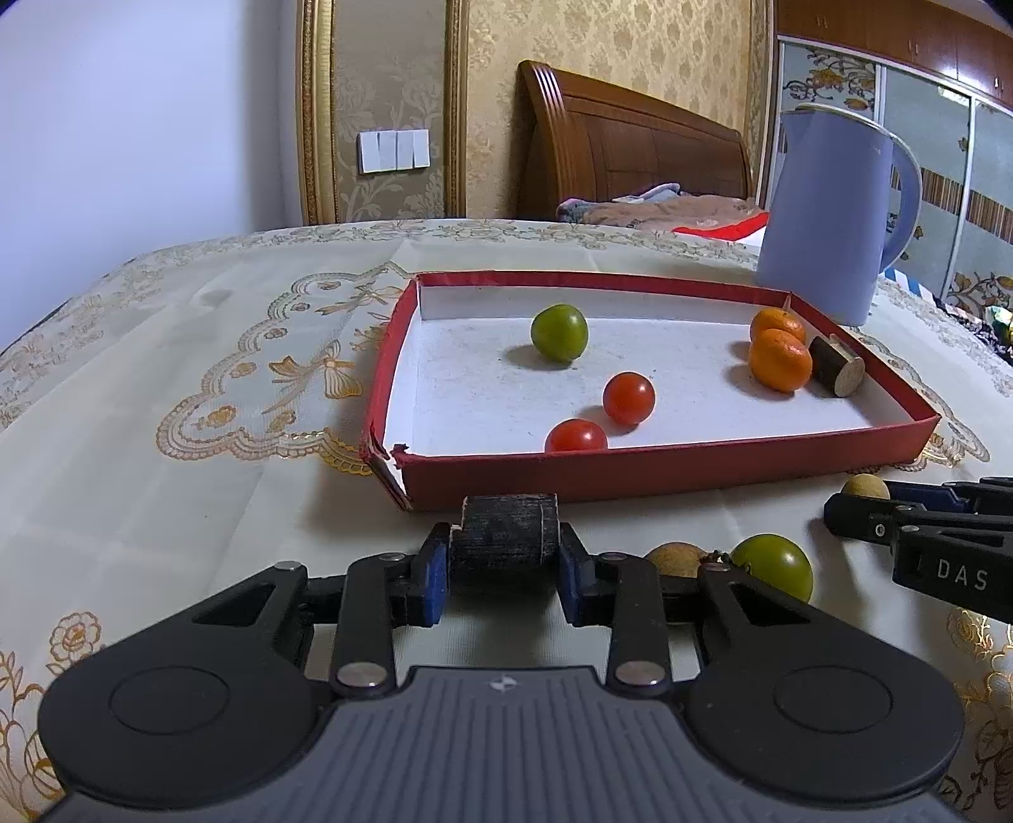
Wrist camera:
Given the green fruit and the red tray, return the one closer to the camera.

the red tray

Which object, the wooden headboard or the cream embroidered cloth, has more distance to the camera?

the wooden headboard

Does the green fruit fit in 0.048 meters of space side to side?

yes

